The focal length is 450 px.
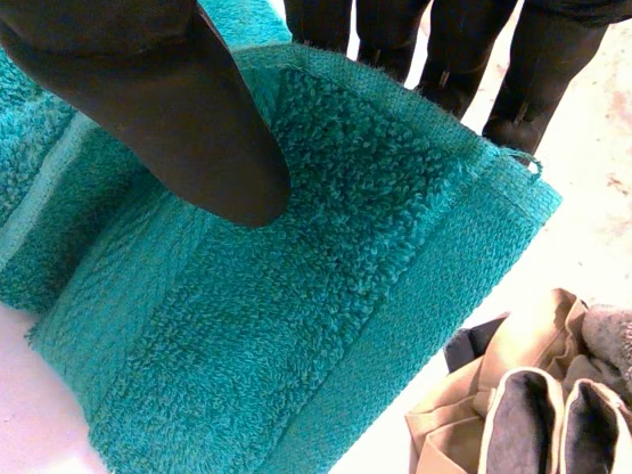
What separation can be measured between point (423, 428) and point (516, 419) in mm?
56

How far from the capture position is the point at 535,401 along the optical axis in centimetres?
24.2

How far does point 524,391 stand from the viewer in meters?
0.24

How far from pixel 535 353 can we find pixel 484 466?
116mm

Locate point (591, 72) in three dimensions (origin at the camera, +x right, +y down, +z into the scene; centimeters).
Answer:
(33.8, -20.2, 54.0)

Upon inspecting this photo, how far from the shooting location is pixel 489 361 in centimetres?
29.6

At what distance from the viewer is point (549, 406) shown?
23.4cm

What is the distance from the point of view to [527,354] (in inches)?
11.85

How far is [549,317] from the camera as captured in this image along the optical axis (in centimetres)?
33.4

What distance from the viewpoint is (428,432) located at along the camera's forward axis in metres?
0.26

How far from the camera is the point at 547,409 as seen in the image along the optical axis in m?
0.24

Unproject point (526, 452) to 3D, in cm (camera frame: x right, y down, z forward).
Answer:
(11.0, 11.3, 22.8)

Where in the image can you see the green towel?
[287, 353]

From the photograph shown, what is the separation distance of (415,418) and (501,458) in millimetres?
59
